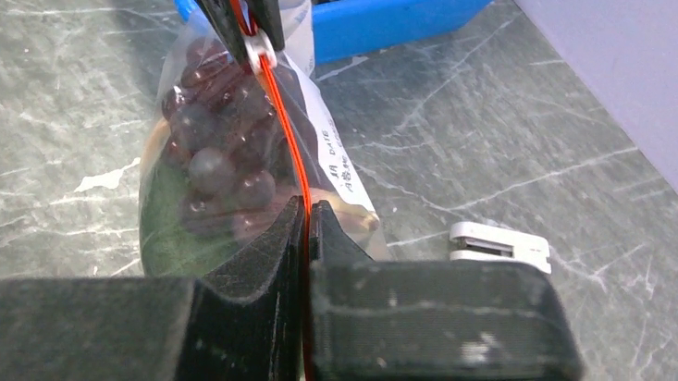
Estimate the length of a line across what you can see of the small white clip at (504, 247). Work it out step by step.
Real size ≈ 9.9 cm
Edges: (450, 239), (548, 254)
Size in the image = √((548 − 450)² + (254 − 239)²) = 99 px
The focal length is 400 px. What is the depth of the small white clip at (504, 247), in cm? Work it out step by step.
Depth = focal length × real size ÷ size in the image = 400 × 9.9 ÷ 99 = 40.0 cm
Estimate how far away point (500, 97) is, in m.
0.50
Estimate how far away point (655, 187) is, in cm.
51.2
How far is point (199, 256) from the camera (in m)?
0.18
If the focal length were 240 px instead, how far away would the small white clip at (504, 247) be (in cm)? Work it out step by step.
Depth = focal length × real size ÷ size in the image = 240 × 9.9 ÷ 99 = 24.0 cm
